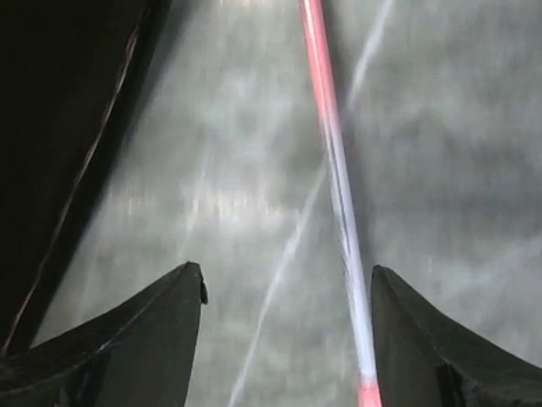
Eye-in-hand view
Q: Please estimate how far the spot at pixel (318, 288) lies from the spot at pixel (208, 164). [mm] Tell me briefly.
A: About 64 mm apart.
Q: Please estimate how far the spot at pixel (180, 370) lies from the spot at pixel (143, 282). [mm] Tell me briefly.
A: About 110 mm apart.
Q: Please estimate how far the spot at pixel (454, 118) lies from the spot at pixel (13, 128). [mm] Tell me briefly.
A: About 159 mm apart.
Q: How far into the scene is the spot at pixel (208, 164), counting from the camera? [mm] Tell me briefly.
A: About 205 mm.
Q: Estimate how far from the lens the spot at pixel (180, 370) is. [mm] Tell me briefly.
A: Somewhere near 123 mm.
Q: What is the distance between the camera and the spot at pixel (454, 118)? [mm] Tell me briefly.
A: 180 mm.
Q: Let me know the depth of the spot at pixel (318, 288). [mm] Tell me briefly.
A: Maybe 211 mm.
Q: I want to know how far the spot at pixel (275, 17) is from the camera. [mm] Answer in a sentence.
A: It's about 182 mm away.
